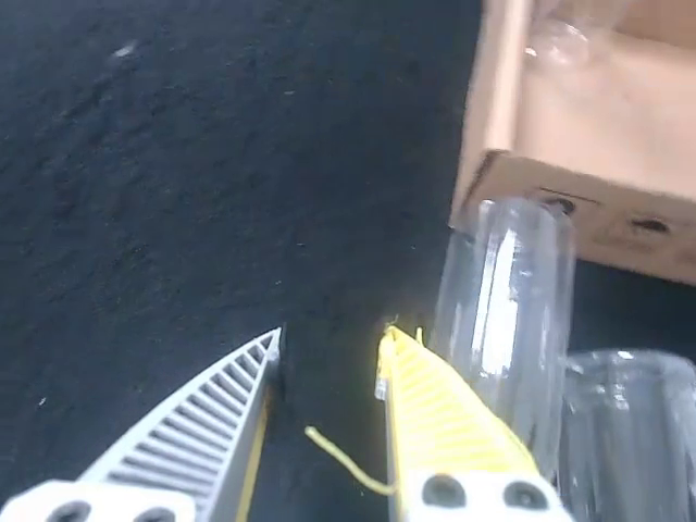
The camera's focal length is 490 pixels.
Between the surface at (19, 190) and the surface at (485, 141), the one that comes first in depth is the surface at (485, 141).
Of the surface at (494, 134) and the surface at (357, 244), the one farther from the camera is the surface at (357, 244).
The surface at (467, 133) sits 21.1 centimetres from the camera.
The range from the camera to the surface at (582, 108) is 23.2 centimetres.
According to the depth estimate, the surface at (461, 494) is 7.6 centimetres from the camera.
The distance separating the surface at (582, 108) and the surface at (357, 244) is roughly 13.0 centimetres.
